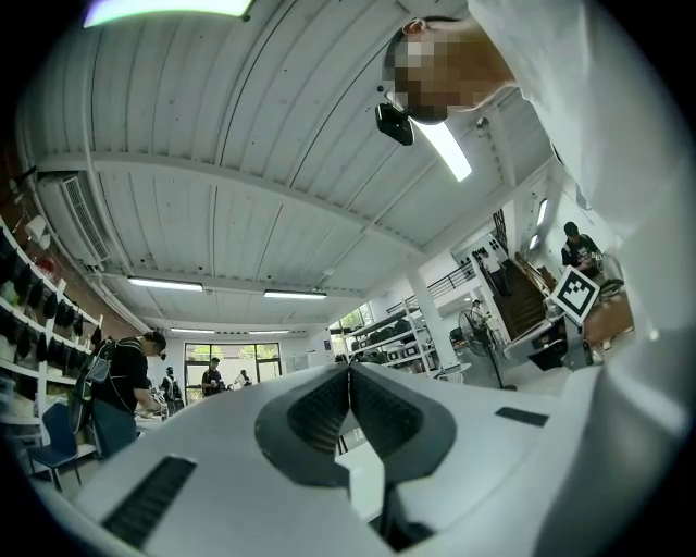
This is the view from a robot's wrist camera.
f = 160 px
**Question:** Quick one: depth of the surface at 496,304? Report lengths in metres.
**Answer:** 3.73 metres

**Question:** Quick one: depth of the surface at 235,244? Report lengths in metres.
**Answer:** 2.02 metres

**Question:** Quick one: depth of the surface at 482,215? Report lengths in metres.
**Answer:** 2.30 metres

**Question:** Quick one: depth of the surface at 469,227? Report lengths in metres.
**Answer:** 2.49 metres

**Question:** Quick one: depth of the surface at 456,194? Report lengths in metres.
**Answer:** 2.09 metres

**Question:** Quick one: depth of the surface at 319,220? Report lengths in metres.
**Answer:** 2.06 metres

